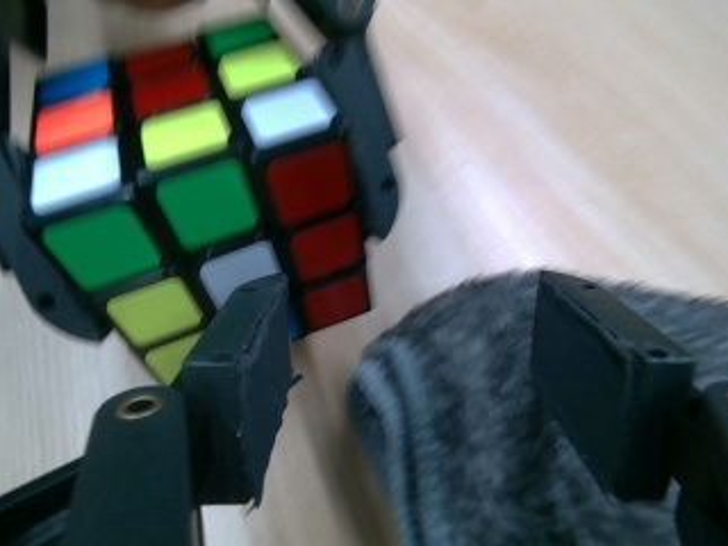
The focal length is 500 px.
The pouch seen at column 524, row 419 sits 12.8 centimeters from the camera.
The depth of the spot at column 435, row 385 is 11.6 centimeters.
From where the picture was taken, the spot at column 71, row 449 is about 13.7 centimeters away.
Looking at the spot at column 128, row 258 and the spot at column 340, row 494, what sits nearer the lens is the spot at column 128, row 258.
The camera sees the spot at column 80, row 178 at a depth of 8.5 centimeters.
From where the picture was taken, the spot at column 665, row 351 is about 6.5 centimeters away.
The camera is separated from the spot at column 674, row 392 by 6.4 centimeters.
